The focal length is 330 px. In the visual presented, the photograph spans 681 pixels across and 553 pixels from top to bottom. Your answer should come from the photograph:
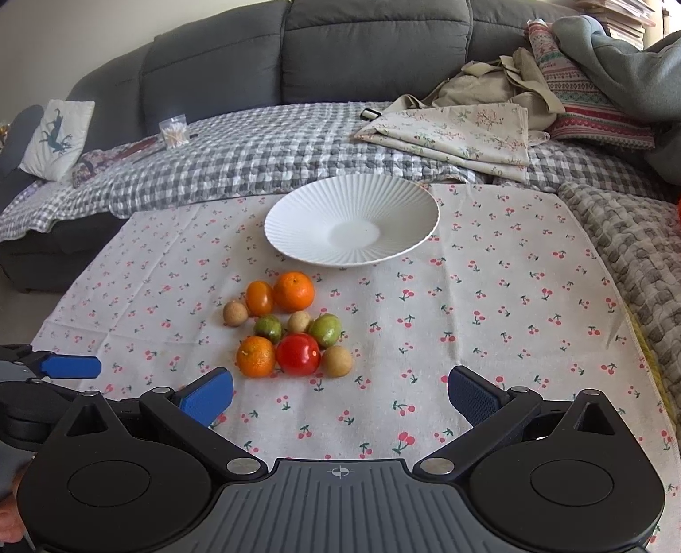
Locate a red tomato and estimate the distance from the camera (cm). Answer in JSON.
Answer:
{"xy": [298, 353], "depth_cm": 26.8}

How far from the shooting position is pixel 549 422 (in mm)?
72

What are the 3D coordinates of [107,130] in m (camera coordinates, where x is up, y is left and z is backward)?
(0.604, 0.943, -1.007)

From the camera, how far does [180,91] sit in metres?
0.949

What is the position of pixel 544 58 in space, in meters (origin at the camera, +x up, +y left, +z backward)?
(0.503, -0.459, -0.524)

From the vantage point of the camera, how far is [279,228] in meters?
0.408

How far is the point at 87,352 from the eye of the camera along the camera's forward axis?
324 millimetres

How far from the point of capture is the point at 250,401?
10.30 inches

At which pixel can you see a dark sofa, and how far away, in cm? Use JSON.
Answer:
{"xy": [340, 42], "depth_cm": 81.2}

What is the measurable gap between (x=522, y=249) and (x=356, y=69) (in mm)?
754

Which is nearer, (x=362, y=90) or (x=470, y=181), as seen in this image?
(x=470, y=181)

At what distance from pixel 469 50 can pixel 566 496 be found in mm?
1070

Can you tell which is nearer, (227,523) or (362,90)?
(227,523)

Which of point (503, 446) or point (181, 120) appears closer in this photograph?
point (503, 446)

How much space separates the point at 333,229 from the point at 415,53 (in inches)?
27.52

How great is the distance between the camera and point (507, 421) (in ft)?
0.222

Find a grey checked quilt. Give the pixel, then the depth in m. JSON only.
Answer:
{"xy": [251, 152], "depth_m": 0.574}

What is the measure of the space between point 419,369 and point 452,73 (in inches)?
34.05

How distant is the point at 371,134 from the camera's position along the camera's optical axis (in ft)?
1.781

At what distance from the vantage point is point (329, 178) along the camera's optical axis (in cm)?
48.3

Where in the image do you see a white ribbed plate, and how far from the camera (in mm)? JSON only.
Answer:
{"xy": [296, 205], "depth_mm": 451}
